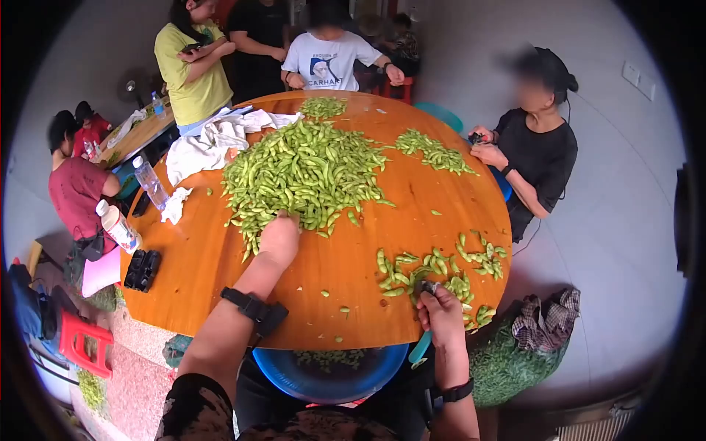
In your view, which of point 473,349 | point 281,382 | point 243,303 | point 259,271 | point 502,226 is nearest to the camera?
point 243,303

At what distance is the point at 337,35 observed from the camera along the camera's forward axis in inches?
37.19

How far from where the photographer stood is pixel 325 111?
84.1cm

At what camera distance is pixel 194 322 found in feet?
1.12

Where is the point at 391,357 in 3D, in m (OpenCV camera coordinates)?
(0.114, 0.367, 0.519)

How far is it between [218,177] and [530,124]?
1108 mm

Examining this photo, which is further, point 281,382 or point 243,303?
point 281,382

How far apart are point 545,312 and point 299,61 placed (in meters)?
1.77

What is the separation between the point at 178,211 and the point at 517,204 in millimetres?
1181

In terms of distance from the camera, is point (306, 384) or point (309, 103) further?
point (309, 103)

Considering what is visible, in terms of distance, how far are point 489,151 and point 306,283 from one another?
737 millimetres

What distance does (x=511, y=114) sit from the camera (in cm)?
72.6

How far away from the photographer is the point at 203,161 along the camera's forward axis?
1.916 feet

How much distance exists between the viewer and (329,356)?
0.59 m

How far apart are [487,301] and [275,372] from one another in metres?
0.53

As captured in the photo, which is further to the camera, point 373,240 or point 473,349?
point 473,349

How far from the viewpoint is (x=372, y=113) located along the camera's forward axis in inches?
34.54

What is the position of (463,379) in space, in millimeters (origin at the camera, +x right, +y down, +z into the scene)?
(189, 264, 269)

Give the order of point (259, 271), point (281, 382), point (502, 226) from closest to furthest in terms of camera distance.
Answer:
point (259, 271) < point (281, 382) < point (502, 226)

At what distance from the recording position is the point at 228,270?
42.0 cm

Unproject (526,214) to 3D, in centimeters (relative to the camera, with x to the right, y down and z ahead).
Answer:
(77.5, -2.6, 76.3)

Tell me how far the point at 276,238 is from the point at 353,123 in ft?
2.00

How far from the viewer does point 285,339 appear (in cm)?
34.5
